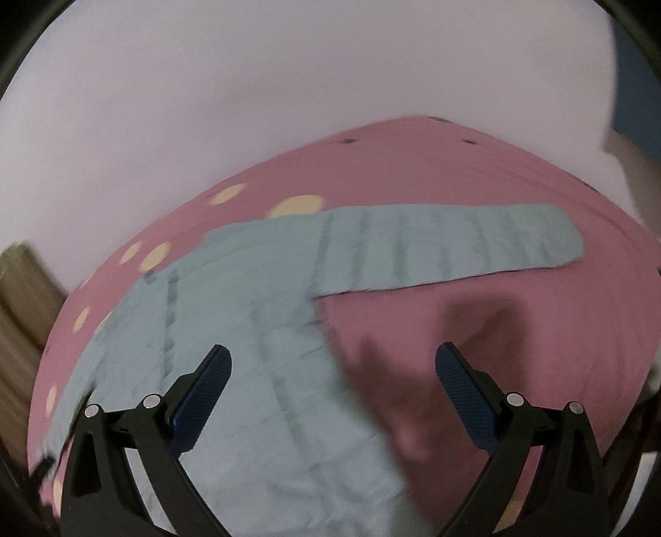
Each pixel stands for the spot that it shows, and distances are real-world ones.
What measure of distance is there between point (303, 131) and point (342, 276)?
0.669m

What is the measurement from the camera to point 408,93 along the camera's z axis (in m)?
0.748

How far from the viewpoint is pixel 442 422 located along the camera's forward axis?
0.562ft

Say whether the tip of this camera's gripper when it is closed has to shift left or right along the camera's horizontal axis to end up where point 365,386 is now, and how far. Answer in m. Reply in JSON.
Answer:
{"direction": "right", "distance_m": 0.028}

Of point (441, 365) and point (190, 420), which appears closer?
point (190, 420)

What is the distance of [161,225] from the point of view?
68.8cm

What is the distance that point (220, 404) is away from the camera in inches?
8.46

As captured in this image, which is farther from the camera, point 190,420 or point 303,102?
point 303,102

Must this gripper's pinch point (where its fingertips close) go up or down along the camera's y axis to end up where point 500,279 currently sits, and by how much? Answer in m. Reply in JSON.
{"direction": "up", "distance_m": 0.032}

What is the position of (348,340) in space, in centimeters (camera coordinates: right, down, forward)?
(1.4, 6.7, 25.6)

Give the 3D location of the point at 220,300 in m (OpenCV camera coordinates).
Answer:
(-0.162, 0.035, 0.332)

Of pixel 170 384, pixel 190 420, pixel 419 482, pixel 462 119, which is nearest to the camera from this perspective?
pixel 190 420

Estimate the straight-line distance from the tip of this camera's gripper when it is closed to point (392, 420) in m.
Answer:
0.115

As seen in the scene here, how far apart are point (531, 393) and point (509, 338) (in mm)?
61

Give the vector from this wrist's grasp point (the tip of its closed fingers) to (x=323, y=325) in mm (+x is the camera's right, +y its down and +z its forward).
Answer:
(-13, 17, 139)

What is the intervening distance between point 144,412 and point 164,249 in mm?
639

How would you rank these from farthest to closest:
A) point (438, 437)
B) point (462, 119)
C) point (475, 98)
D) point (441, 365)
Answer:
1. point (462, 119)
2. point (475, 98)
3. point (438, 437)
4. point (441, 365)

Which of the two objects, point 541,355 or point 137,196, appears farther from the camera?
point 137,196

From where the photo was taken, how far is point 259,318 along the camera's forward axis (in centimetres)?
29.0

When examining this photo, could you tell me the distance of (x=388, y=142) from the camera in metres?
0.637

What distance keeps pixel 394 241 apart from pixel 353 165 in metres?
0.322

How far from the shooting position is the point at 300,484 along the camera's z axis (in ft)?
0.482

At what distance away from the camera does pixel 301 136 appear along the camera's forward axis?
0.760m

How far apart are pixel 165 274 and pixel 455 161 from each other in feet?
2.193

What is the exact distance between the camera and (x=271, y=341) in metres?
0.261

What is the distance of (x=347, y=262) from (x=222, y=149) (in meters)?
0.670

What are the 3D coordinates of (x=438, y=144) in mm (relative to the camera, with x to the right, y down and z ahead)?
(277, -349, 566)
